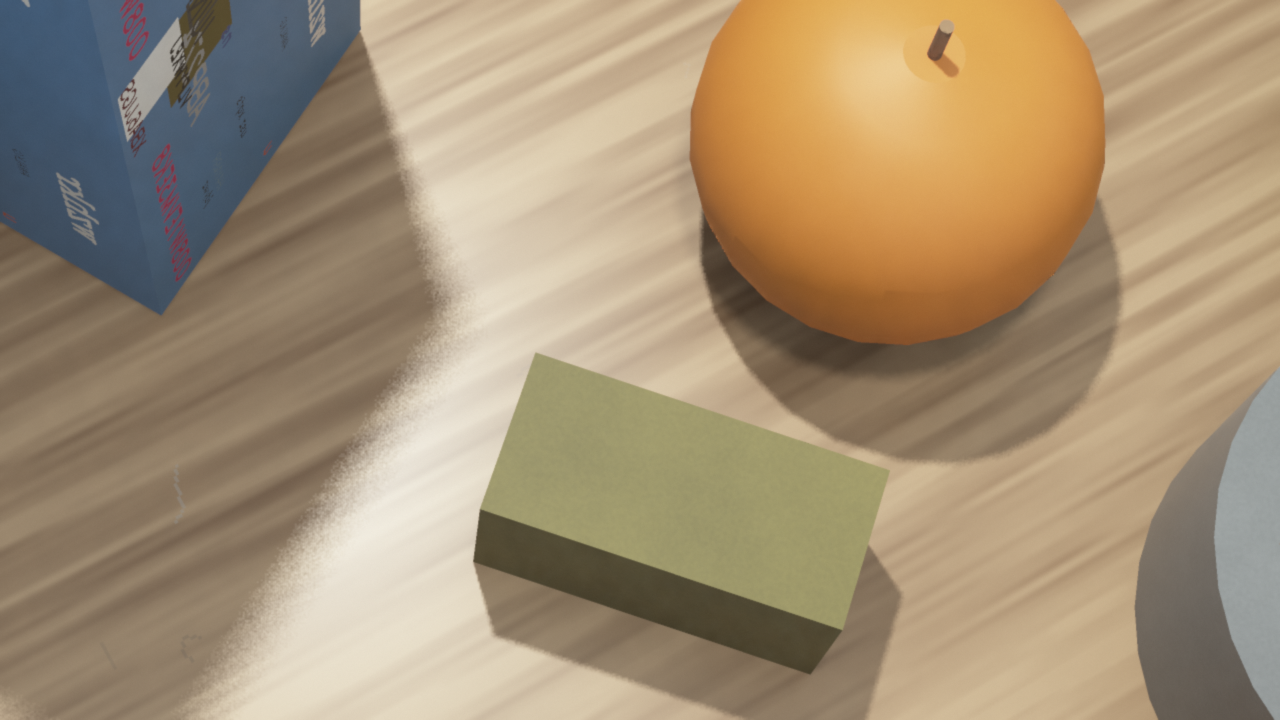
the block located at (678, 514) to the spot at (545, 562) dist: 2.9 centimetres
the spot at (828, 555) to the spot at (338, 32) dist: 13.6 centimetres
the spot at (871, 364) to the spot at (403, 577) dist: 9.6 centimetres
the spot at (39, 347) to the spot at (550, 638) dist: 10.6 centimetres
